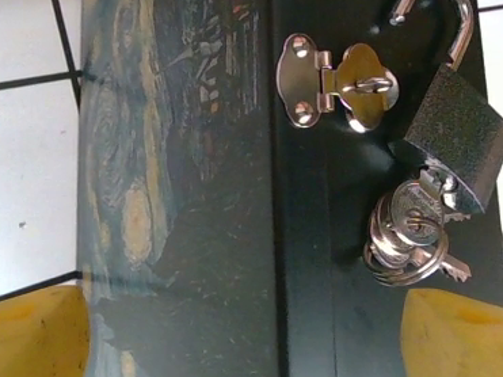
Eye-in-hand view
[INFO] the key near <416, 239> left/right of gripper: Right
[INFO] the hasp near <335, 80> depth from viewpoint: 13.3 centimetres
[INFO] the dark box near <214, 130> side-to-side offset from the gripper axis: 0.8 centimetres left
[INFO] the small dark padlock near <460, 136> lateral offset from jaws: 5.6 centimetres right
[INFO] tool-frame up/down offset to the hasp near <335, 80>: 2.2 centimetres up
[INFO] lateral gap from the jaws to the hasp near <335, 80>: 2.2 centimetres right
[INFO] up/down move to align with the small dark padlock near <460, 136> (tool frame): 0.7 centimetres up
